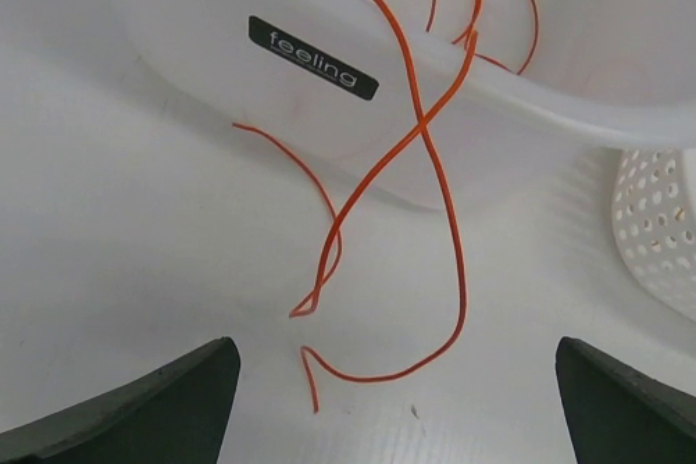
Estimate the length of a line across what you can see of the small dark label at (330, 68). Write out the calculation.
Actual size ~ 4.5 cm
Edge pixels: (249, 26), (374, 92)
Apparent size = sqrt((374 - 249)**2 + (92 - 26)**2) = 141 px
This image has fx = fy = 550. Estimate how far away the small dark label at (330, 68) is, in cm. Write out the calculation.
Depth = focal length * actual size / apparent size = 550 * 4.5 / 141 = 17.6 cm
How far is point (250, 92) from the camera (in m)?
0.223
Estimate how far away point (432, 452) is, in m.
0.266
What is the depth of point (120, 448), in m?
0.089
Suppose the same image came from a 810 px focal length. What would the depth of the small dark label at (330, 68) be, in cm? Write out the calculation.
Depth = focal length * actual size / apparent size = 810 * 4.5 / 141 = 25.9 cm
